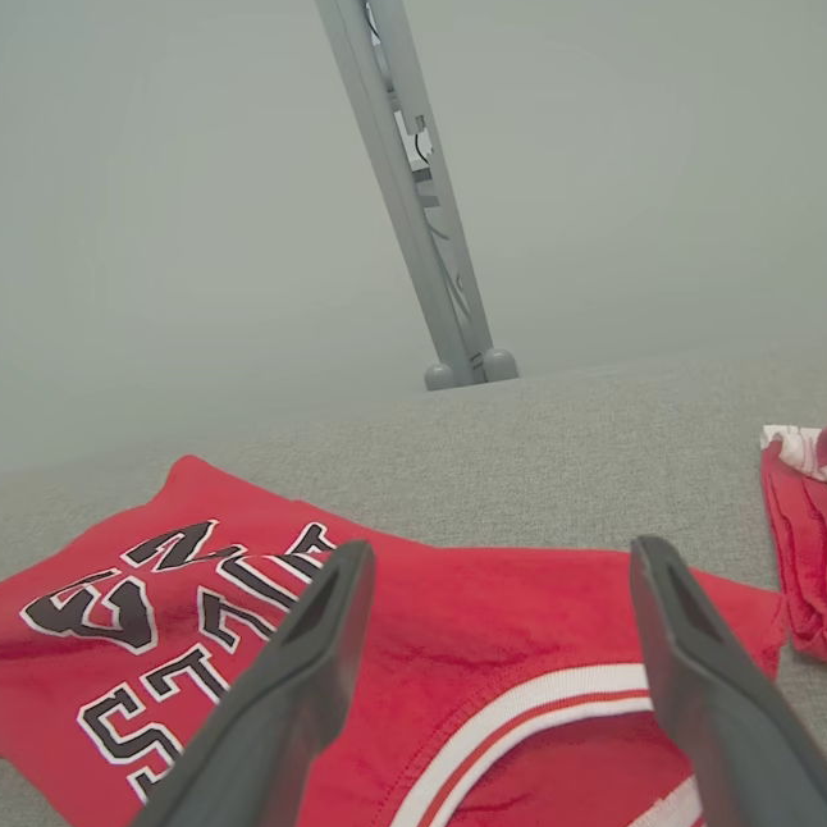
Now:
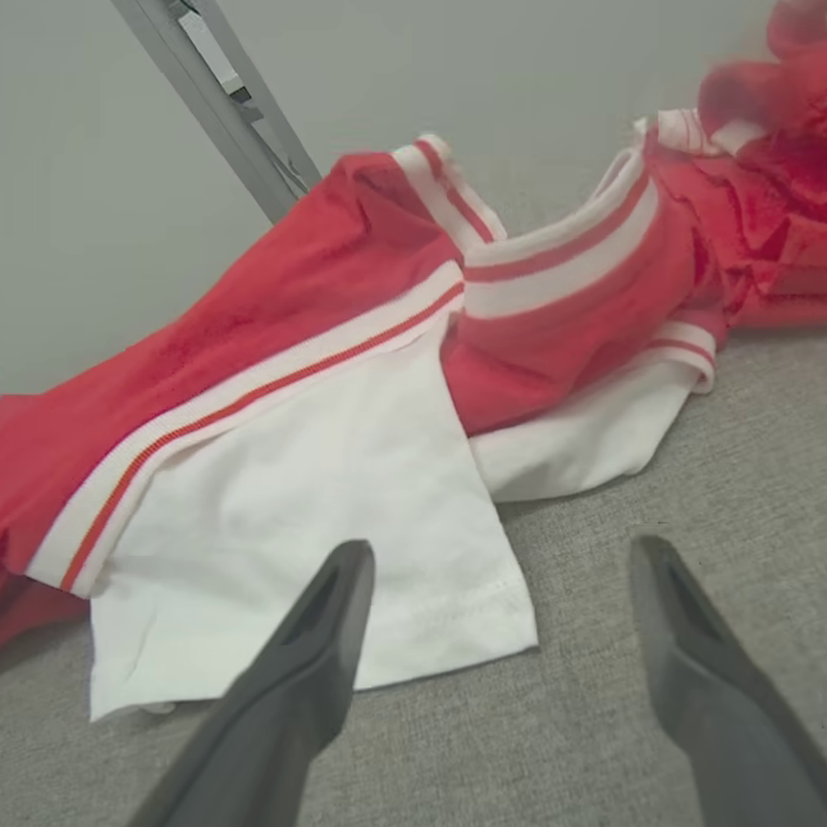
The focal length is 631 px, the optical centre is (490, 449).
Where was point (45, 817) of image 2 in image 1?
out of view
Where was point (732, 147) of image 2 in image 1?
out of view
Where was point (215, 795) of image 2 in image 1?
on the gripper
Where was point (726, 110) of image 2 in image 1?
out of view
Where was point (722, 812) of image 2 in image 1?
on the gripper
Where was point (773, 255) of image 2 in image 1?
out of view
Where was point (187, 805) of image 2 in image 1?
on the gripper
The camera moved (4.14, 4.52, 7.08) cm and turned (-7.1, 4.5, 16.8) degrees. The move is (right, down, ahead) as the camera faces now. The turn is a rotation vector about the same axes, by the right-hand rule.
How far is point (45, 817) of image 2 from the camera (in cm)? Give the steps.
Same point in image 1: out of view, so can't triangulate
Depth by eye ≈ 16.8 cm
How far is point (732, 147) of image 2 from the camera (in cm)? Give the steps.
Same point in image 1: out of view, so can't triangulate
Depth by eye ≈ 21.8 cm
